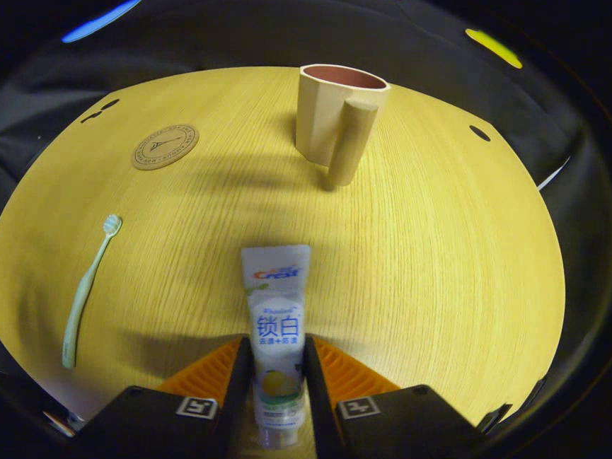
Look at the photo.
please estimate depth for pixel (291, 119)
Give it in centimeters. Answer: 26.4 cm.
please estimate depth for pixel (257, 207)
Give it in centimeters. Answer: 19.0 cm.
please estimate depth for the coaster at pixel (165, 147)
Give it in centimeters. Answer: 22.5 cm.
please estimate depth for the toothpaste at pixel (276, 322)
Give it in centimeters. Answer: 11.4 cm.
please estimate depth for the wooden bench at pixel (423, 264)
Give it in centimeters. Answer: 17.7 cm.
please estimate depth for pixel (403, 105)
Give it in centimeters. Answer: 33.3 cm.
